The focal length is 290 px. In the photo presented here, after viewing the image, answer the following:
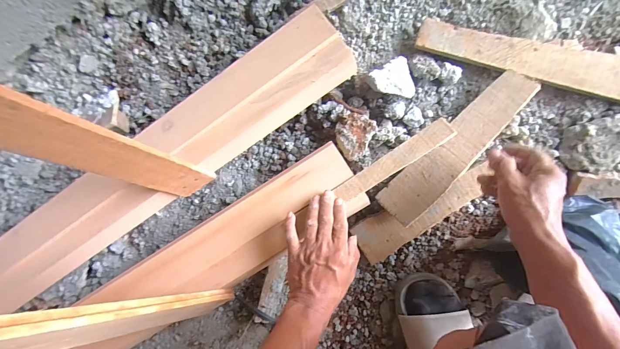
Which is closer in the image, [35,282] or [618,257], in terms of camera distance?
[618,257]

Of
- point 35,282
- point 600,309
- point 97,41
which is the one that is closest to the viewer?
point 600,309

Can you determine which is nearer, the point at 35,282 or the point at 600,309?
the point at 600,309

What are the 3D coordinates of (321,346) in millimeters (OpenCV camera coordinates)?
(21, 320, 532)

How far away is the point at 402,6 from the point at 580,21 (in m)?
0.267

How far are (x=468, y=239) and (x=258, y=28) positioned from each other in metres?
0.512

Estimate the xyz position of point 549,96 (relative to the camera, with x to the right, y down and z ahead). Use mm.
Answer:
(376, -123, 448)

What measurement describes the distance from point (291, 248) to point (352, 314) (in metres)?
0.245

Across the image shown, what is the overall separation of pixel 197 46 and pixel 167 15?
0.253 feet

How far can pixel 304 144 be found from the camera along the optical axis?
1.634 feet

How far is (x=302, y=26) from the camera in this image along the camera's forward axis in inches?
15.76

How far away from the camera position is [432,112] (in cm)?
46.4

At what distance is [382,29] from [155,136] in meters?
0.401

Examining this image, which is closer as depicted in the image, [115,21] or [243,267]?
[243,267]

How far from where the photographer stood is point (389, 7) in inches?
18.61

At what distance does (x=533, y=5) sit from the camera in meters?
0.432

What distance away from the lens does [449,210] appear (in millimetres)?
462

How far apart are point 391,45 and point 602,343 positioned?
1.465 feet

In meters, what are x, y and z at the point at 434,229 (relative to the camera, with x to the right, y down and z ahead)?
(0.211, 0.093, 0.485)

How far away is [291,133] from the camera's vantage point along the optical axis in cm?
50.6

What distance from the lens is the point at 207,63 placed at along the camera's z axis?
19.97 inches

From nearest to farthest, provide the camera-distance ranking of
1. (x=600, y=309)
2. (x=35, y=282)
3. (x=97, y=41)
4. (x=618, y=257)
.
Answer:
(x=600, y=309)
(x=618, y=257)
(x=35, y=282)
(x=97, y=41)

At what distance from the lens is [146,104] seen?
1.720ft
